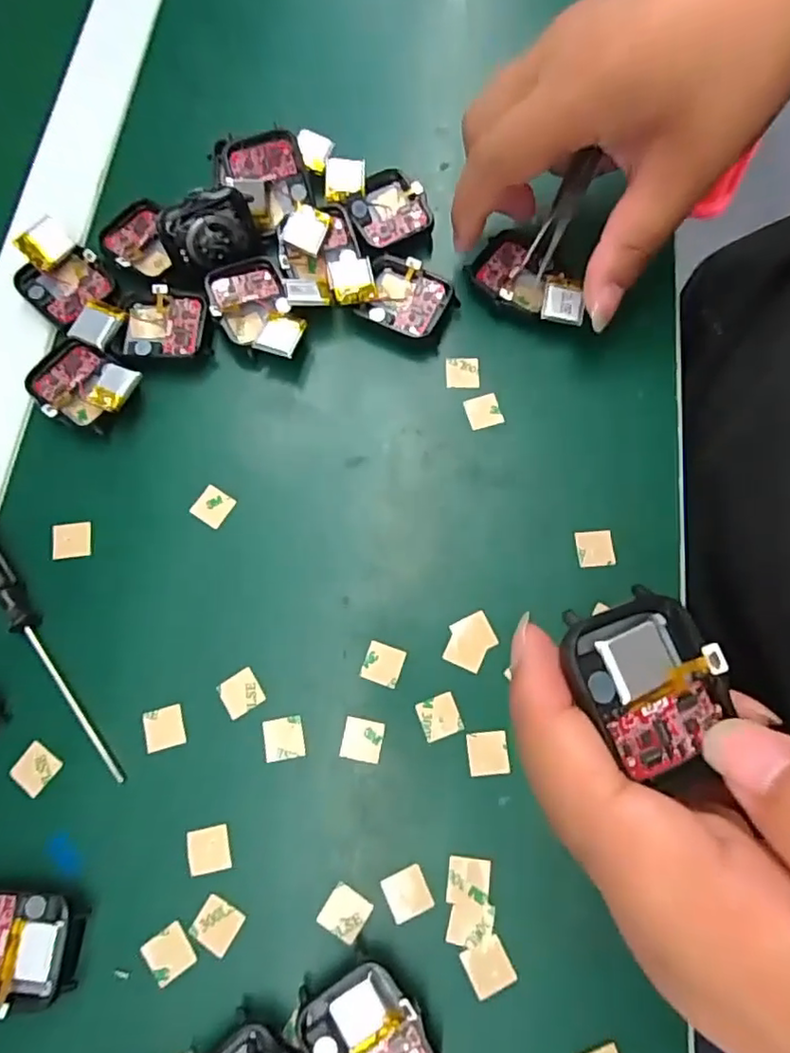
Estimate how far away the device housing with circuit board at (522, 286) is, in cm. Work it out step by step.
Opposite edges: (488, 239), (578, 327)
Physical size ≈ 5.9 cm
Size in pixels = √((578 − 488)² + (327 − 239)²) = 126 px
Focal length ≈ 610 px
Distance = focal length × physical size / size in pixels = 610 × 5.9 / 126 = 28.6 cm
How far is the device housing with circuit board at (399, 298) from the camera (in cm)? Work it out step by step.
Opposite edges: (372, 264), (453, 302)
Physical size ≈ 4.2 cm
Size in pixels = √((453 − 372)² + (302 − 264)²) = 89 px
Distance = focal length × physical size / size in pixels = 610 × 4.2 / 89 = 28.8 cm
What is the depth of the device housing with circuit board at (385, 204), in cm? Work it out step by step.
Opposite edges: (352, 223), (425, 193)
Physical size ≈ 3.9 cm
Size in pixels = √((425 − 352)² + (223 − 193)²) = 79 px
Distance = focal length × physical size / size in pixels = 610 × 3.9 / 79 = 30.1 cm
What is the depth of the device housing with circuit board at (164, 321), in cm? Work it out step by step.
Opposite edges: (126, 321), (205, 321)
Physical size ≈ 3.7 cm
Size in pixels = 205 − 126 = 79 px
Distance = focal length × physical size / size in pixels = 610 × 3.7 / 79 = 28.6 cm
